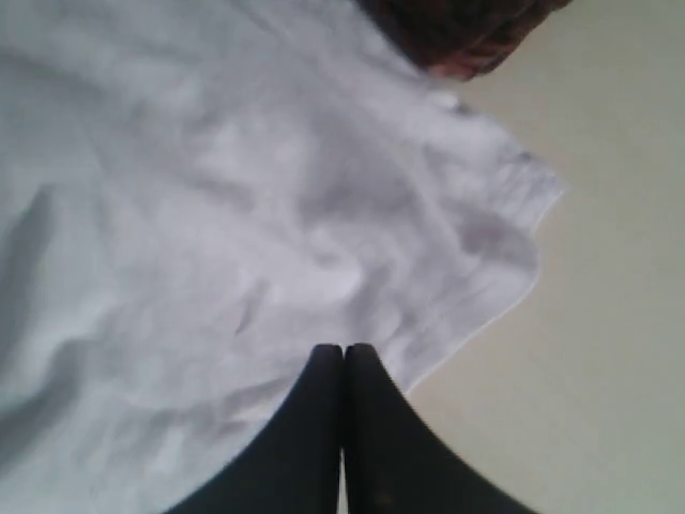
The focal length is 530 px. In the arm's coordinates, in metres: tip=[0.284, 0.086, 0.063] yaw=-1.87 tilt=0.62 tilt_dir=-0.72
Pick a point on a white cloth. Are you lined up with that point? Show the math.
White cloth: pixel (239, 187)
Where the gripper would land, going straight down: (274, 363)
Gap right in the image ≈ -0.017 m
Gap up in the image ≈ 0.065 m
Image right, in the arm's axes = (cos(yaw), sin(yaw)) = (cos(-1.87), sin(-1.87)) = (-0.295, -0.956)
Image up, in the arm's axes = (-sin(yaw), cos(yaw)) = (0.956, -0.295)
Move = gap right · image right + gap up · image up = -0.017 · (-0.295, -0.956) + 0.065 · (0.956, -0.295) = (0.067, -0.003) m
Target = tip + move = (0.284, 0.086) + (0.067, -0.003) = (0.351, 0.083) m
Distance to move = √(0.067² + (-0.003)²) = 0.067 m
Lined up (within 0.02 m)? 0.067 ≥ 0.02, so no
